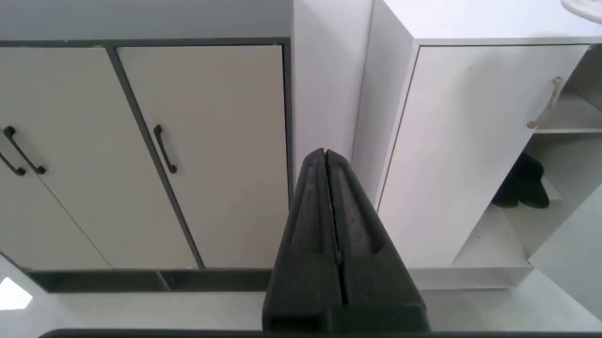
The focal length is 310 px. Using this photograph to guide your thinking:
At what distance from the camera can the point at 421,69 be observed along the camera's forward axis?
1.533 ft

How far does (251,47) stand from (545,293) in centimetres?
113.5

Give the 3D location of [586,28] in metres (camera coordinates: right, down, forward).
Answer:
(0.425, -0.215, 0.458)

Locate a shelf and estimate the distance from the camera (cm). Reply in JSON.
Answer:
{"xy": [574, 117], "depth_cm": 65.8}

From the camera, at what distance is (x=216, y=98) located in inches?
19.60

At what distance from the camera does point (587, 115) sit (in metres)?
0.67

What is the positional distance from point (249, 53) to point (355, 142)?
1.674ft

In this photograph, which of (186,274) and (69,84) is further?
(186,274)

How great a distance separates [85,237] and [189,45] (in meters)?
0.58

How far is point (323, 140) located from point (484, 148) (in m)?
0.44

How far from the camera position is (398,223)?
2.402 feet

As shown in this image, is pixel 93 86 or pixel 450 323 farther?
pixel 450 323

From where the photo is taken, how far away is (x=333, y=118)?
0.87m

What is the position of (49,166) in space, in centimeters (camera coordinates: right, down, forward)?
(-48.5, -1.2, 58.8)

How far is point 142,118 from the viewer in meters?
0.52

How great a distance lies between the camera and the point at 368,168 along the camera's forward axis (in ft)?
2.40

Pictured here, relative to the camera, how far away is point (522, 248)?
0.91m

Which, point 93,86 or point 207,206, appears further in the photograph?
point 207,206
